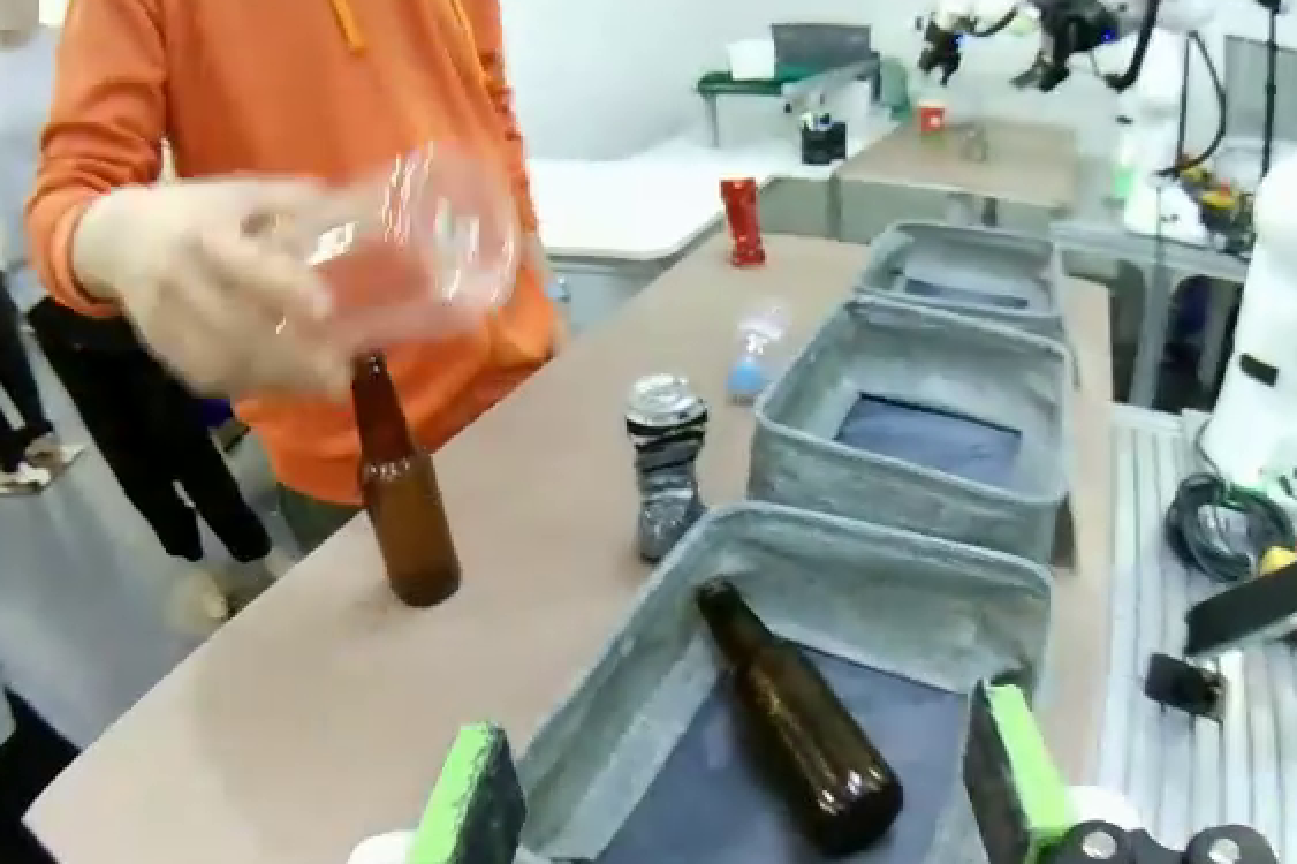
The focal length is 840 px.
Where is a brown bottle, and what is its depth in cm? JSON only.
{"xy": [837, 784], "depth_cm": 38.0}
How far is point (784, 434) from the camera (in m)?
0.540
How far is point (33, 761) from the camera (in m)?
1.026
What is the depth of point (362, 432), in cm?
53.7
